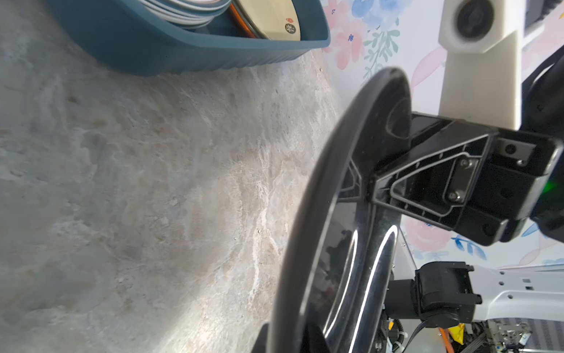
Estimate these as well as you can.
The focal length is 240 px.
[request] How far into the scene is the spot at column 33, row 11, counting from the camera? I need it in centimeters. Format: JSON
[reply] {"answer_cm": 16.2}
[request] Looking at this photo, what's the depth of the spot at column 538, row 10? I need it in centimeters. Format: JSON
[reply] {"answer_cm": 12.7}
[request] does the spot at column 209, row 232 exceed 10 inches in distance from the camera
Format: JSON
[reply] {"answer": false}
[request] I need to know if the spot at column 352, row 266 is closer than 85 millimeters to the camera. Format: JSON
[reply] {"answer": false}
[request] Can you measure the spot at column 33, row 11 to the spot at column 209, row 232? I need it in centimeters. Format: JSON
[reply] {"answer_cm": 16.9}
